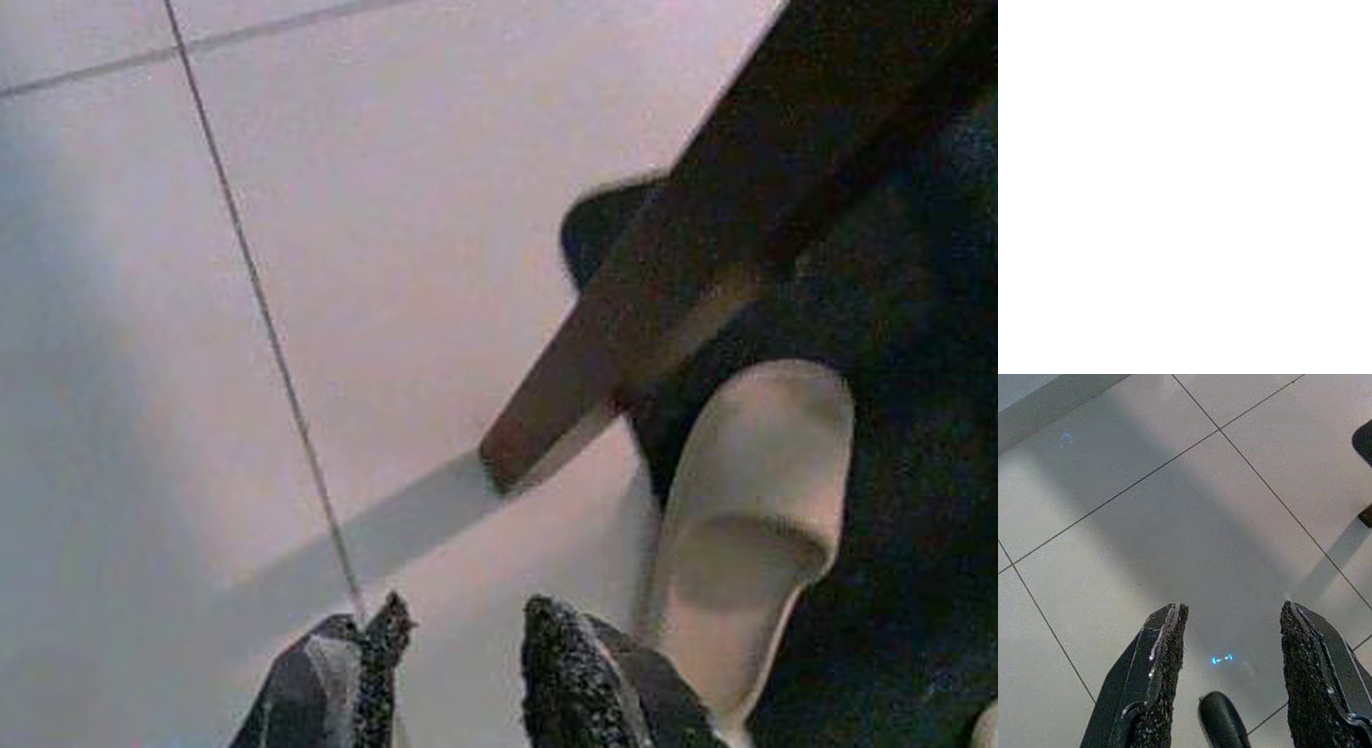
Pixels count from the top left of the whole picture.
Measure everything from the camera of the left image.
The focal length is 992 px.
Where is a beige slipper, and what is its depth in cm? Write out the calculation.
Position in the image: (754, 548)
Endpoints: (664, 521), (829, 569)
Span in pixels = sqrt((829 - 664)**2 + (569 - 521)**2) = 172 px
True span ~ 10.6 cm
Distance from the camera = focal length * true span / span in pixels = 992 * 10.6 / 172 = 61.1 cm
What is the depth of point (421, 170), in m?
0.718
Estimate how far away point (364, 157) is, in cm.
71.8
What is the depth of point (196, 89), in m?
0.740
